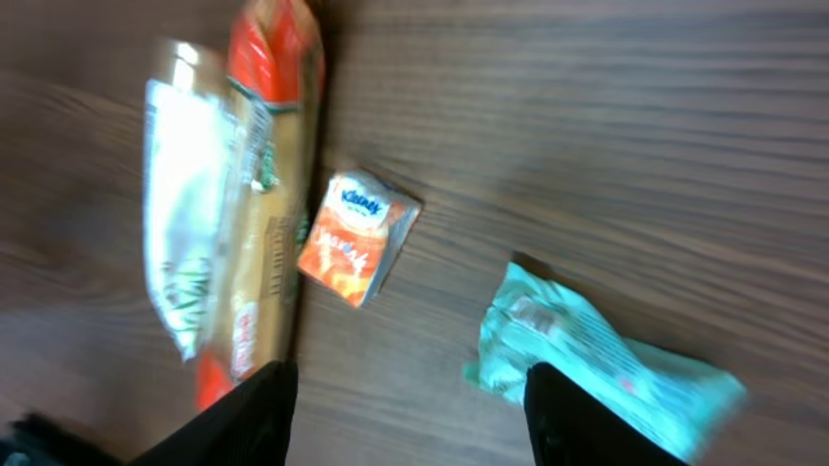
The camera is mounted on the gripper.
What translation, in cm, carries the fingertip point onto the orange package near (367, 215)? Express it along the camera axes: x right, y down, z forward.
-2.5, -4.4, 14.8

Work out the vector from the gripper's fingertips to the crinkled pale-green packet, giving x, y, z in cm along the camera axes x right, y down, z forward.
13.0, 4.7, 11.6

